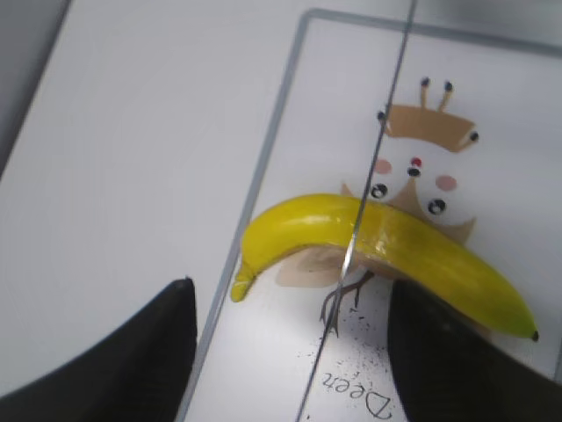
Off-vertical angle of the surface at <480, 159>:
86 degrees
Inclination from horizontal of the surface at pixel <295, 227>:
15 degrees
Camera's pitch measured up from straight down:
14 degrees
